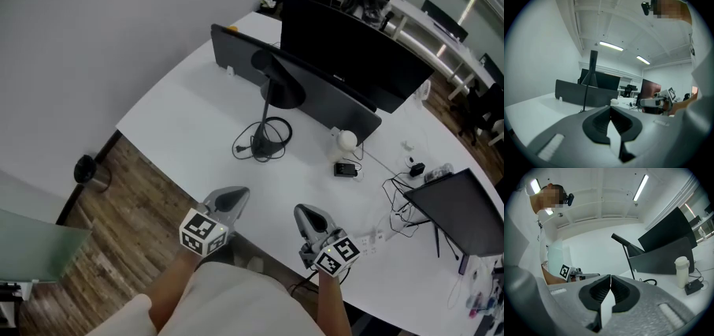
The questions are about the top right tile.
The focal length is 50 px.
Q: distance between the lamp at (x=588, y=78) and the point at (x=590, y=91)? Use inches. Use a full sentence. In the real scene, the lamp at (x=588, y=78) and the point at (x=590, y=91) are separated by 11.4in, point to point.
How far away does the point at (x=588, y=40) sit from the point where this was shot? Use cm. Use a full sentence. The estimated depth of the point at (x=588, y=40) from the camera is 226.7cm.
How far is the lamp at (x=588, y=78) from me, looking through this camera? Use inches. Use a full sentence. Seen from the camera, the lamp at (x=588, y=78) lies at a depth of 11.6in.
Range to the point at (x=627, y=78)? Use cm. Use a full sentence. From the viewpoint of this photo, the point at (x=627, y=78) is 423.1cm away.
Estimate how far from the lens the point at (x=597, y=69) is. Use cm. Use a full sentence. The point at (x=597, y=69) sits 338.6cm from the camera.
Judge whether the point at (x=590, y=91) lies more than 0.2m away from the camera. yes
